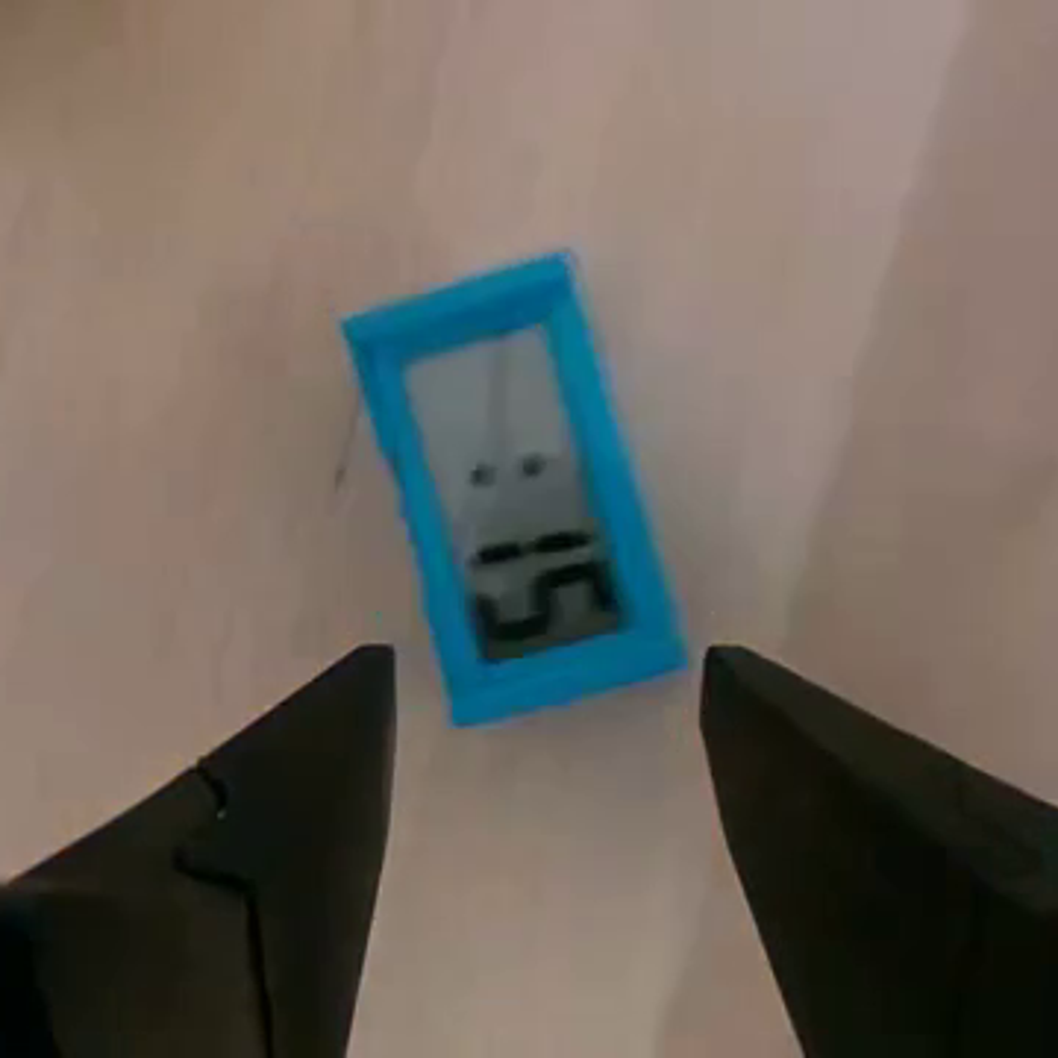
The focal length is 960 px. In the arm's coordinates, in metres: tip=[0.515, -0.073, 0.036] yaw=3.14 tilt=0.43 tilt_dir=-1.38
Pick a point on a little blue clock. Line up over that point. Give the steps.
Little blue clock: pixel (512, 530)
Where the gripper would land: (564, 665)
Error right in the picture ≈ -0.008 m
Error up in the picture ≈ 0.019 m
Picture right, in the arm's axes = (cos(yaw), sin(yaw)) = (cos(3.14), sin(3.14)) = (-1.000, 0.002)
Picture up, in the arm's axes = (-sin(yaw), cos(yaw)) = (-0.002, -1.000)
Move = error right * picture right + error up * picture up = -0.008 * (-1.000, 0.002) + 0.019 * (-0.002, -1.000) = (0.008, -0.019) m
Goal = tip + move = (0.515, -0.073) + (0.008, -0.019) = (0.523, -0.092) m
Distance to move = sqrt(0.008^2 + (-0.019)^2) = 0.021 m
Lined up already (within 0.02 m)? 0.021 >= 0.02, so no
